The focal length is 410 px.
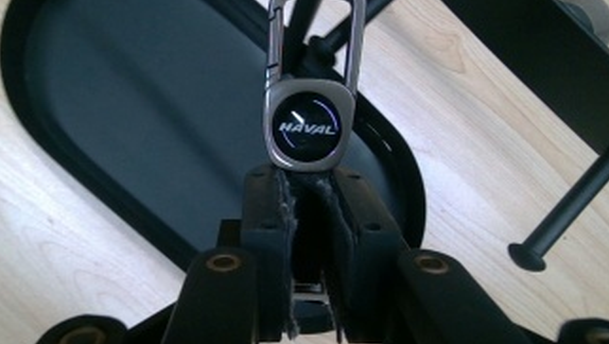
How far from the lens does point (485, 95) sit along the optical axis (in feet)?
1.022

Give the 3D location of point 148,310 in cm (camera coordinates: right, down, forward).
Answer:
(-10.5, 9.4, 26.5)

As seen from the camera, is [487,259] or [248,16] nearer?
[248,16]

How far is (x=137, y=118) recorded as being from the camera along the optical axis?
267 millimetres

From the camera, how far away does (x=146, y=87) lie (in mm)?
269

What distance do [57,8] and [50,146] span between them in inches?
3.63

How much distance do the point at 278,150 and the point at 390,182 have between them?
8.16 inches

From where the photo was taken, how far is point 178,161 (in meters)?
0.271

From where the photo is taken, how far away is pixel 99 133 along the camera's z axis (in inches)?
10.35

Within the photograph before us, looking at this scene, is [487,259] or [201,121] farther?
[487,259]

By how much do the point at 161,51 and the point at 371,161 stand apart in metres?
0.161

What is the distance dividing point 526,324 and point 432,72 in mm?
195

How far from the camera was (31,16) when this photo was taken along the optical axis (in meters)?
0.251

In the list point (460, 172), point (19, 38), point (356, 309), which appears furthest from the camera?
point (460, 172)

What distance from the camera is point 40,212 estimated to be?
0.256 meters

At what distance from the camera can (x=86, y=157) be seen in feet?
0.855

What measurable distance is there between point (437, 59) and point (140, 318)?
0.902ft

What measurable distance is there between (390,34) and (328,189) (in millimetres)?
235

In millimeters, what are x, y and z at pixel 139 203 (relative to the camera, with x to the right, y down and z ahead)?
(-111, 21, 265)

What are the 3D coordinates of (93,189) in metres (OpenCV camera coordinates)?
(-0.139, 0.012, 0.259)

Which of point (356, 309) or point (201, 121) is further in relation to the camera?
point (201, 121)

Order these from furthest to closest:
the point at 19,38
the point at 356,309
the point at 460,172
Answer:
the point at 460,172
the point at 19,38
the point at 356,309

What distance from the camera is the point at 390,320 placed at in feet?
0.254
